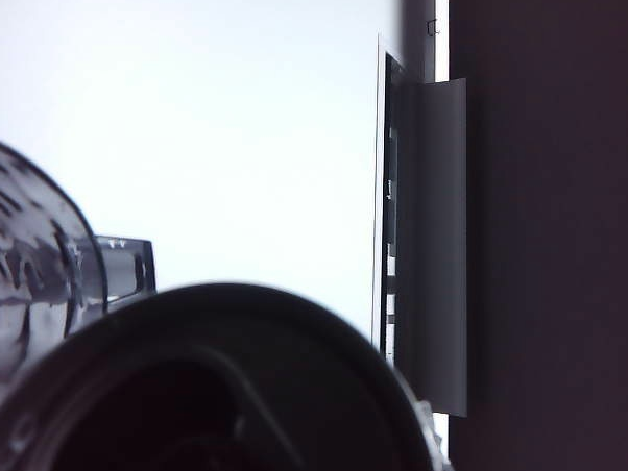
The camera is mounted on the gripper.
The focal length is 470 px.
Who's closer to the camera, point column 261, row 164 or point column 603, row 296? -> point column 261, row 164
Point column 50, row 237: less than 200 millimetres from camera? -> yes
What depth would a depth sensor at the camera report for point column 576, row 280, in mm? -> 463
